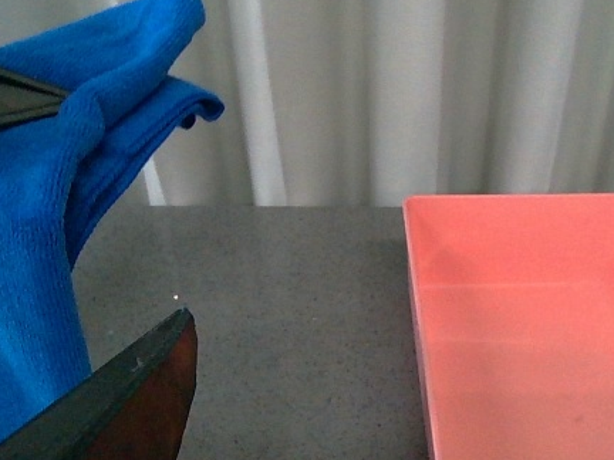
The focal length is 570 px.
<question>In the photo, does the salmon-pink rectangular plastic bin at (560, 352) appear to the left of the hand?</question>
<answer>no</answer>
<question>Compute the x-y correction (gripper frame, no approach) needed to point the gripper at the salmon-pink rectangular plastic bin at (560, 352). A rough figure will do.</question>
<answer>0.15 metres to the right, 0.29 metres down</answer>
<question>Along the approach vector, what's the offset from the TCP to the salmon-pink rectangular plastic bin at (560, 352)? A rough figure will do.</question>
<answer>approx. 0.29 metres</answer>
